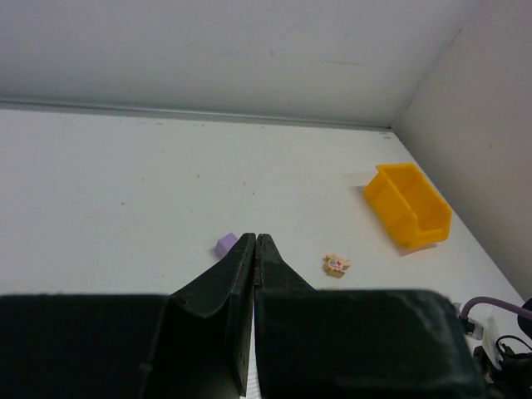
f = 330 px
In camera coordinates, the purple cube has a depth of 47.7 cm.
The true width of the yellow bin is 18.7 cm.
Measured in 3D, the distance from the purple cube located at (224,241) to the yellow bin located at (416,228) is 36.9 cm.
